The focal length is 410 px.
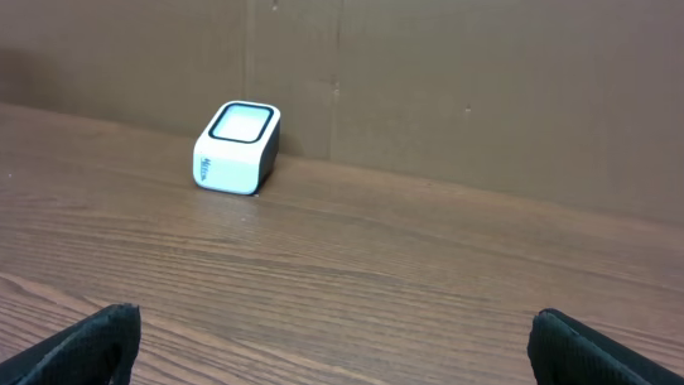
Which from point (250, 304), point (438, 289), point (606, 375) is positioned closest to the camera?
point (606, 375)

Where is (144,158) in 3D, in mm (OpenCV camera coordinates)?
(-293, -51, 600)

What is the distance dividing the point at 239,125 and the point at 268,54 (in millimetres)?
138

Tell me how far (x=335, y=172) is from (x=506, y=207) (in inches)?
9.76

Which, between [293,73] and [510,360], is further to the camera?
[293,73]

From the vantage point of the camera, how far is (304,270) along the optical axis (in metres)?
0.404

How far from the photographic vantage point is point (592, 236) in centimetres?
51.8

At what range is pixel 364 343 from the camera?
0.331 meters

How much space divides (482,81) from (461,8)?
99mm

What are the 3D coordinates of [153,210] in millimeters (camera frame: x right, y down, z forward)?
(-220, 21, 474)

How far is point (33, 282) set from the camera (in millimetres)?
353

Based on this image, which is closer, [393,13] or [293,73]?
[393,13]

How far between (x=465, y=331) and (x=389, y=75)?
36.3 cm

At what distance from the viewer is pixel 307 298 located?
370 millimetres

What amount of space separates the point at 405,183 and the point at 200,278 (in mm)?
331

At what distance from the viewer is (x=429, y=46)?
1.790ft

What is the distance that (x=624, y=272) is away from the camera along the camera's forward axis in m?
0.453

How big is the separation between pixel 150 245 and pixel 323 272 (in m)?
0.179

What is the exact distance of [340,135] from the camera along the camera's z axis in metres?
0.632

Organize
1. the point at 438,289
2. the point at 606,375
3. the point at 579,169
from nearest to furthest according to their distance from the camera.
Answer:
the point at 606,375
the point at 438,289
the point at 579,169

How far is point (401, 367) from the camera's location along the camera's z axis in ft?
1.028

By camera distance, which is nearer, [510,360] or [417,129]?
[510,360]

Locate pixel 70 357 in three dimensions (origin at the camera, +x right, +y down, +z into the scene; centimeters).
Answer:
(-4.8, 2.9, 7.3)
